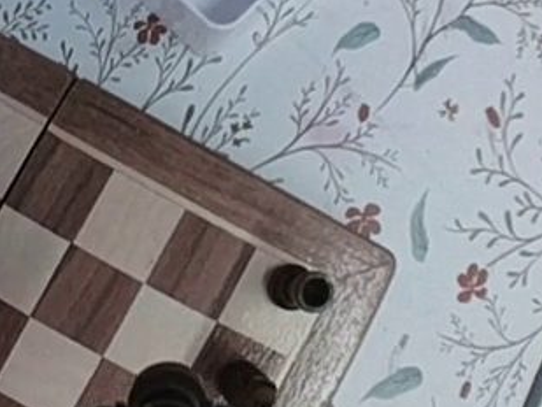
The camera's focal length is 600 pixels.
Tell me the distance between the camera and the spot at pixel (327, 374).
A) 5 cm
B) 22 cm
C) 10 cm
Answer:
B) 22 cm
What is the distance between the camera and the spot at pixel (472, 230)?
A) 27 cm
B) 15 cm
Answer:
A) 27 cm
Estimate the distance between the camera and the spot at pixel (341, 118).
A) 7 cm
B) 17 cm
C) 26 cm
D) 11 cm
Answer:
C) 26 cm
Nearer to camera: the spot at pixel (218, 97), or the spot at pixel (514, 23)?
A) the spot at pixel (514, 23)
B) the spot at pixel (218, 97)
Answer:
B) the spot at pixel (218, 97)
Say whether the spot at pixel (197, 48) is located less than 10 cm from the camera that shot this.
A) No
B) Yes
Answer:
A) No
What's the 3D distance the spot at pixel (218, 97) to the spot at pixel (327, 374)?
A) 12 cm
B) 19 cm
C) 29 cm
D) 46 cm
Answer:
A) 12 cm
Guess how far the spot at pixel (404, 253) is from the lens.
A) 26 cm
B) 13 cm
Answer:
A) 26 cm
